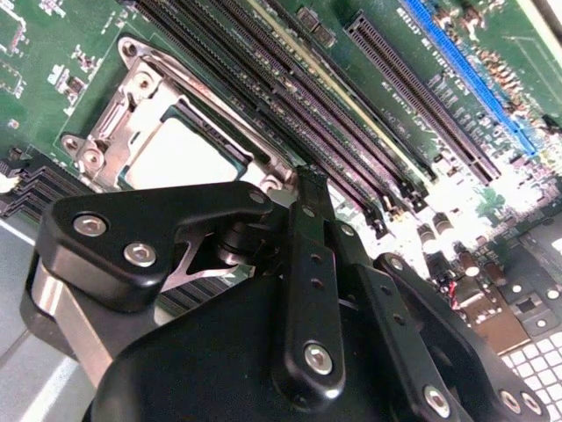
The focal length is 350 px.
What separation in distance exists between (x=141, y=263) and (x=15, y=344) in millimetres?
134

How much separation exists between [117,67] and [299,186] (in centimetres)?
9.1

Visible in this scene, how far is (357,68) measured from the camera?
13.7 cm

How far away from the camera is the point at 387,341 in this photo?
7.5cm

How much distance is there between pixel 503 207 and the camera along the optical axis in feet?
0.538

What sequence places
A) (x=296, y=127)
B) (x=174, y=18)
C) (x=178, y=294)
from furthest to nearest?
(x=178, y=294) > (x=296, y=127) > (x=174, y=18)

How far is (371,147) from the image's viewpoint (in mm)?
150

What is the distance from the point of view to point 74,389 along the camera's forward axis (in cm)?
16.3

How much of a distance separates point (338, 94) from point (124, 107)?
90 mm

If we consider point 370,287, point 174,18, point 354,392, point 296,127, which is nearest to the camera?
point 354,392

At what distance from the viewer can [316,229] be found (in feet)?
0.371

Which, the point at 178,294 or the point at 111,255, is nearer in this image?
the point at 111,255

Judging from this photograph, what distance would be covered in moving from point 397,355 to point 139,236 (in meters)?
0.061

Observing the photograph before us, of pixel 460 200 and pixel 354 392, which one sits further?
pixel 460 200

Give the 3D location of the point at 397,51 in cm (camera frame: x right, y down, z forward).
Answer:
(4.3, -5.8, 12.8)

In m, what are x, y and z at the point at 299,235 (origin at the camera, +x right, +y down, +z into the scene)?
(0.006, 0.008, 0.102)

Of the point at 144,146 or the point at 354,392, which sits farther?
the point at 144,146

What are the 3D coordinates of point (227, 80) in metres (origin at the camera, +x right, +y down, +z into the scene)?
(-0.021, -0.052, 0.140)

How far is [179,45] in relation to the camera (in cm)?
13.3

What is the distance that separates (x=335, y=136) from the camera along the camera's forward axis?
0.151 metres

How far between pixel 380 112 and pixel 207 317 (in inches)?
4.44

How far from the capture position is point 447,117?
0.135 meters

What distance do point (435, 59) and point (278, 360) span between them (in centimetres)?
12.7
